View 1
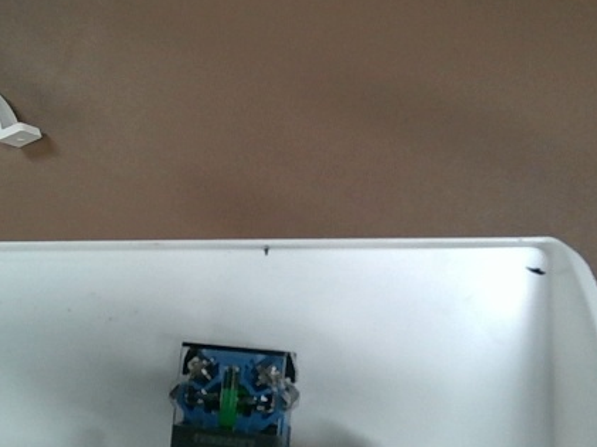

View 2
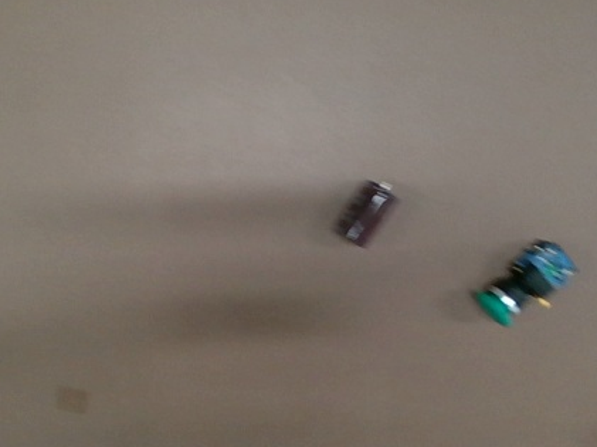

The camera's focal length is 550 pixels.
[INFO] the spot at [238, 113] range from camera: 46.7 cm
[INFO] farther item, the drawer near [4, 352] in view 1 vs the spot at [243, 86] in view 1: the spot at [243, 86] in view 1
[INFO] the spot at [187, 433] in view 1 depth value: 16.3 cm
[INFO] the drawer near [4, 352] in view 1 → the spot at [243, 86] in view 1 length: 28.2 cm
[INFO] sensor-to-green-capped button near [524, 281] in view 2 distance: 47.4 cm
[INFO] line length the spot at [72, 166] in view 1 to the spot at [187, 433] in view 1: 33.0 cm
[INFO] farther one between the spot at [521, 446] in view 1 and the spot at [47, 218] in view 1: the spot at [47, 218] in view 1
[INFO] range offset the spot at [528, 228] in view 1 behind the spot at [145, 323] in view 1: 19.5 cm
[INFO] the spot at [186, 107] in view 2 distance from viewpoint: 46.4 cm
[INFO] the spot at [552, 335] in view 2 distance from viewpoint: 50.5 cm
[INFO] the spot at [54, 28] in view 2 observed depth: 45.1 cm
